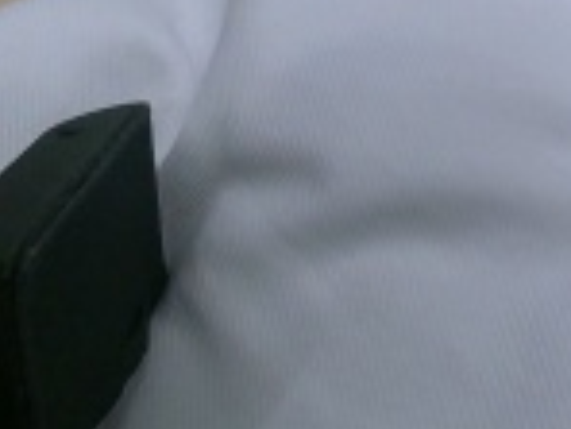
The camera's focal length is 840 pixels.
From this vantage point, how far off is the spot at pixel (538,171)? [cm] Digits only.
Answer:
10.8
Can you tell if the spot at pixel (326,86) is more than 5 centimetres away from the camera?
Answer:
yes
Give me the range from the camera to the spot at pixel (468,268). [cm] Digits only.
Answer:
10.0
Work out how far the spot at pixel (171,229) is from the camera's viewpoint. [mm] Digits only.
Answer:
110
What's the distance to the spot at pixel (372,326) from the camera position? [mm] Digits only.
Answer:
98
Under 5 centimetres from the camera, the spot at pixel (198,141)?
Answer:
no
